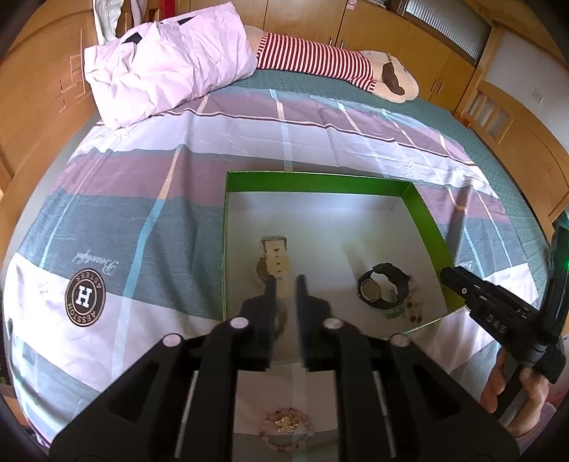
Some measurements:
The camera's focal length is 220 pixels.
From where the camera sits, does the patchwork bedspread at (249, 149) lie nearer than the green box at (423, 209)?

no

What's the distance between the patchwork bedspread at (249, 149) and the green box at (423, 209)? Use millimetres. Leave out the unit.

316

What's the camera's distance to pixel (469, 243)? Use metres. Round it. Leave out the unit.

0.35

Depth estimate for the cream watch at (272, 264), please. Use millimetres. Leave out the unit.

203

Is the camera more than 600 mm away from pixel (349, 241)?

no

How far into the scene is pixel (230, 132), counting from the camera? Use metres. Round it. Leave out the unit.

0.41

